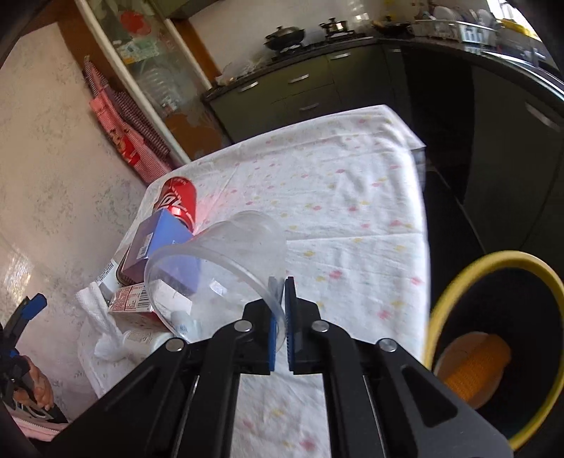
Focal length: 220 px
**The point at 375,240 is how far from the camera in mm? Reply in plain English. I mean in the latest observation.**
The depth of the point at 375,240 is 183 millimetres.

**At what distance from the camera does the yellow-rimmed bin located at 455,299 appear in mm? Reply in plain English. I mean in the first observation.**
Relative to the camera, the yellow-rimmed bin located at 455,299 sits at a depth of 154 millimetres.

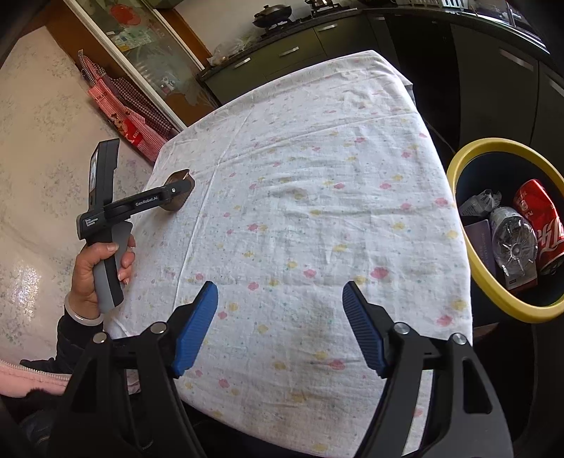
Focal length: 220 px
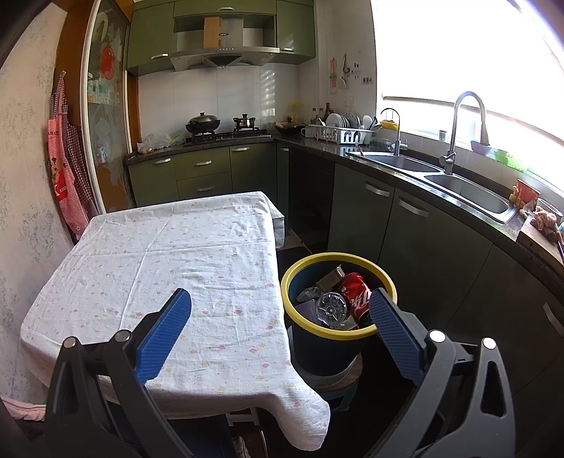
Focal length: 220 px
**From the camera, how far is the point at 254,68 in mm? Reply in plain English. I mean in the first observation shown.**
Along the camera's viewing axis, the point at 254,68 is 1363 millimetres out.

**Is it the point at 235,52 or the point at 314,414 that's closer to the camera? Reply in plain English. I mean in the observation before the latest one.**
For the point at 235,52 versus the point at 314,414, closer to the camera is the point at 314,414.

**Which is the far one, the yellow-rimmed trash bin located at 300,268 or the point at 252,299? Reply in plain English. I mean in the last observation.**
Ranking the yellow-rimmed trash bin located at 300,268 and the point at 252,299 by depth, the farther comes out as the yellow-rimmed trash bin located at 300,268.

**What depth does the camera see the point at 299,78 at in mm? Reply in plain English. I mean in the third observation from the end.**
The photo places the point at 299,78 at a depth of 1159 millimetres.

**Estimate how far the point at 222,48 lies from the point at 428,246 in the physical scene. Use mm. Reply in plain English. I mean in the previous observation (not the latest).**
distance from the point at 428,246 to the point at 222,48 is roughly 1953 millimetres

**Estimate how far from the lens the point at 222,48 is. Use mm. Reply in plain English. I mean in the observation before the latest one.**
The point at 222,48 is at a depth of 1249 millimetres.

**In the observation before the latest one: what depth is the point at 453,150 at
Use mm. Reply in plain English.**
The z-distance from the camera to the point at 453,150 is 795 millimetres.

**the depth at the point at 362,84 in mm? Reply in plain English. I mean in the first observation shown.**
From the lens, the point at 362,84 is about 1119 millimetres away.

